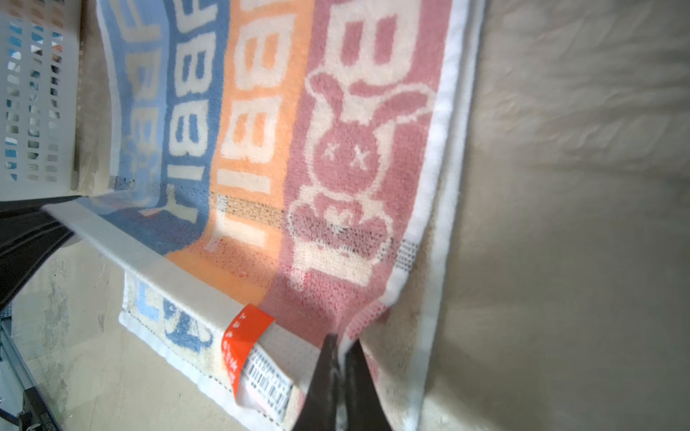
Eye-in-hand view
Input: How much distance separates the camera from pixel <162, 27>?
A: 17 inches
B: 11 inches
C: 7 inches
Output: C: 7 inches
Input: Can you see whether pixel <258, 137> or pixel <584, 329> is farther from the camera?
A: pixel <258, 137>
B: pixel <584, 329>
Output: A: pixel <258, 137>
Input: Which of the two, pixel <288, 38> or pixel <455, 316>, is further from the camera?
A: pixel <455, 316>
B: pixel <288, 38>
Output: B: pixel <288, 38>
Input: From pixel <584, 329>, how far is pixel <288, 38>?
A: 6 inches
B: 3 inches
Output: A: 6 inches
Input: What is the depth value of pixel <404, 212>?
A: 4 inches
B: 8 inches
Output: A: 4 inches
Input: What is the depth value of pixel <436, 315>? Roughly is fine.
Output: 4 inches
